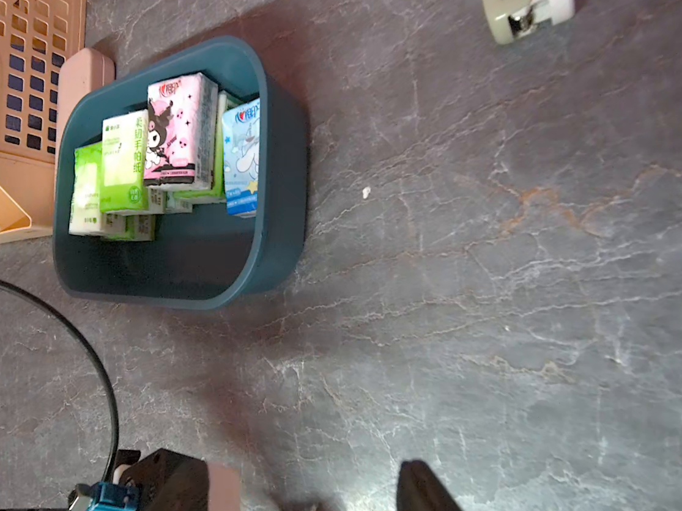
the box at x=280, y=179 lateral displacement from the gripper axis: Left: 12 mm
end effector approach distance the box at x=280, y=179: 182 mm
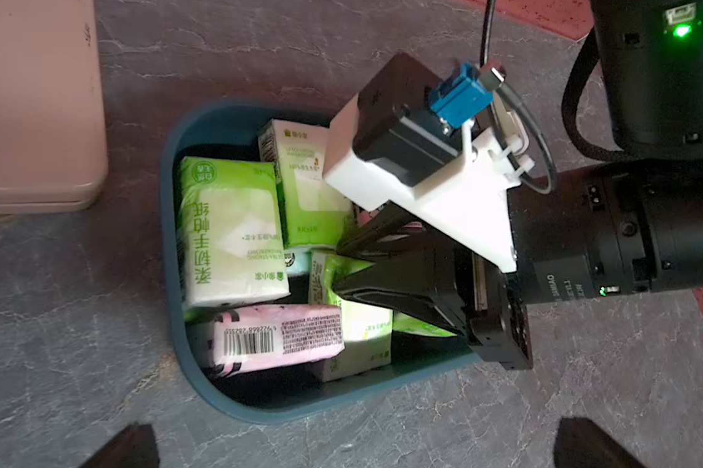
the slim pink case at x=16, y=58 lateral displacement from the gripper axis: Left: 179 mm
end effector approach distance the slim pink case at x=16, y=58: 168 mm
